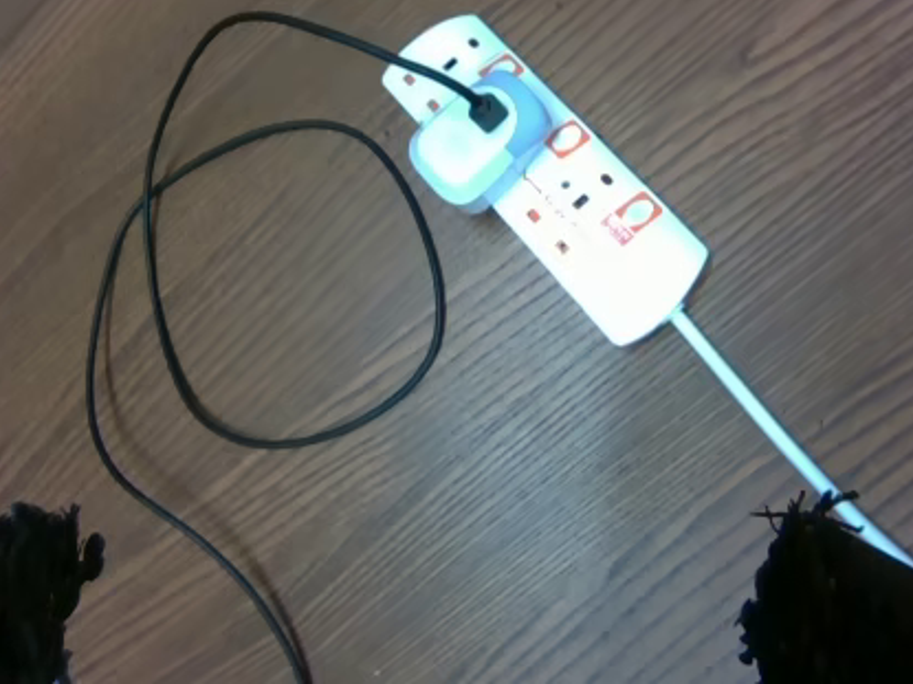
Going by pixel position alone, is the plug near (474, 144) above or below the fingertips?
Above.
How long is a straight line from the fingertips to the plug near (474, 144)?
27.8 centimeters.
